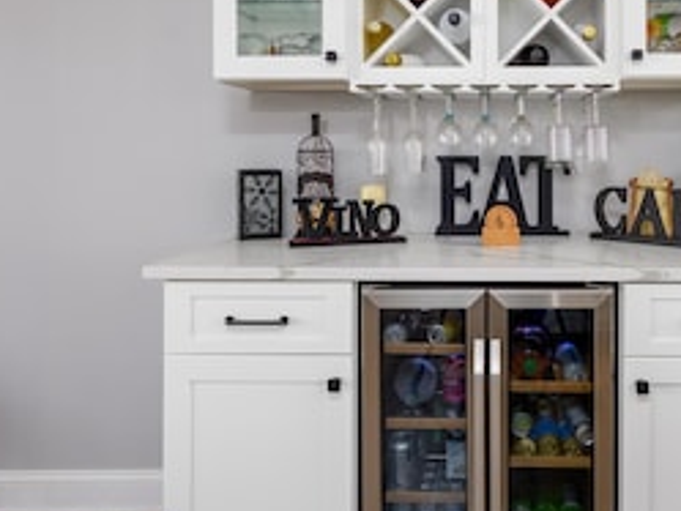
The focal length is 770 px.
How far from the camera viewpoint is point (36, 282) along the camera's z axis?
9.73 ft

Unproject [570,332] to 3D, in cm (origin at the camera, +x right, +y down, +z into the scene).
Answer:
(62, 20, 203)

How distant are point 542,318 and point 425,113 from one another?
0.93 metres

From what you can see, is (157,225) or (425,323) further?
(157,225)

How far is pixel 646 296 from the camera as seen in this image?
6.27ft

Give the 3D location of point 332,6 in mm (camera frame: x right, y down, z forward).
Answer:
(-17, -750, 2273)

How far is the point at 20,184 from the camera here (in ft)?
9.62

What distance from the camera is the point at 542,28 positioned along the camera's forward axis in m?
2.23

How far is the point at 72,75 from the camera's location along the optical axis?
2845mm

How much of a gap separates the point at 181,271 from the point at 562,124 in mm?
1239

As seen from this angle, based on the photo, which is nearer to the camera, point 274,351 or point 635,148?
point 274,351

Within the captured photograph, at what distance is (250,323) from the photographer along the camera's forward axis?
2.11 m

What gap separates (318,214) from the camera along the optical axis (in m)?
2.47

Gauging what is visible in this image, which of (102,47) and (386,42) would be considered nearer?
(386,42)

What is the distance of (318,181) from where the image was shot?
8.26ft

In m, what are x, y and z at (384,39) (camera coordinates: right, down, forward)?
(0.15, -0.70, 2.43)

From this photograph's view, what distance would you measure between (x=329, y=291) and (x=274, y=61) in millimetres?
747

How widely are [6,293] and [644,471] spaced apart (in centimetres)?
221

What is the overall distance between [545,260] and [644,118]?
81 cm

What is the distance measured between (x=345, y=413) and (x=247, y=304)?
381mm

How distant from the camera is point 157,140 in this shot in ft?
9.28
